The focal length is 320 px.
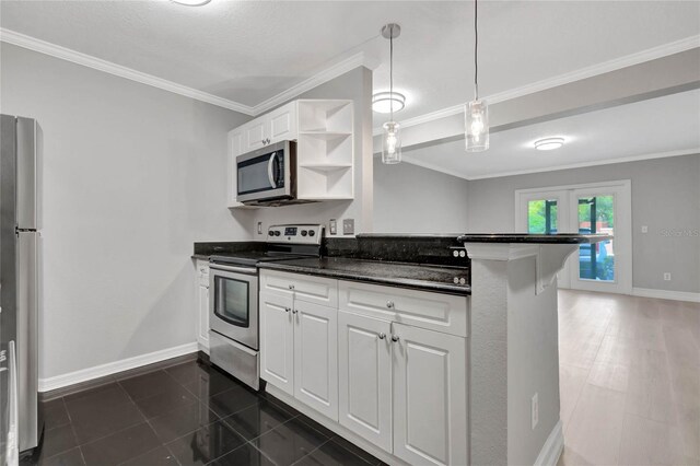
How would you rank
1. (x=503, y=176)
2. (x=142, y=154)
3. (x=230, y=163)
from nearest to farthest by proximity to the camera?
(x=142, y=154) → (x=230, y=163) → (x=503, y=176)

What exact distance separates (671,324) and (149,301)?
227 inches

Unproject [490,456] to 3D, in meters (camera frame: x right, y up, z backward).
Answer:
(0.52, -0.82, -1.19)

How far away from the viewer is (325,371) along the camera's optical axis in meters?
1.77

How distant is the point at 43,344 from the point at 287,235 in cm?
188

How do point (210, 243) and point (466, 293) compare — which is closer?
point (466, 293)

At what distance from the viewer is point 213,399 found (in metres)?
2.17

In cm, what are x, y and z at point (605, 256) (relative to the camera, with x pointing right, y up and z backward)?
(482, -44, -611)

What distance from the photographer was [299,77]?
9.08 feet

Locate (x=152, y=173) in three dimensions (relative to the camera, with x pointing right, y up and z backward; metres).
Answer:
(-1.69, 0.51, -2.77)

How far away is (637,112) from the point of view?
12.1 feet

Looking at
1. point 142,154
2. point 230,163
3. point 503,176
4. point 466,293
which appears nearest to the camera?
point 466,293

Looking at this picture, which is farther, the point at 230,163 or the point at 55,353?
the point at 230,163

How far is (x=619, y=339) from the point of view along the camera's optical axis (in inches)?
133

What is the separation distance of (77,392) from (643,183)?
813cm

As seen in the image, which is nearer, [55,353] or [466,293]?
[466,293]

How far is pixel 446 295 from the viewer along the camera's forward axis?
129 cm

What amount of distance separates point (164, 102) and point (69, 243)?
1386 mm

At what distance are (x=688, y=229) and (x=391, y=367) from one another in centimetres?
662

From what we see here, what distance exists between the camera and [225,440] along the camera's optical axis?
1750mm

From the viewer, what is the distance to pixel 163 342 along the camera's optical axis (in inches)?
110

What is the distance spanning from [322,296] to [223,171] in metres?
2.06

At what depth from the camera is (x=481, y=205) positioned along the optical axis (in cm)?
784
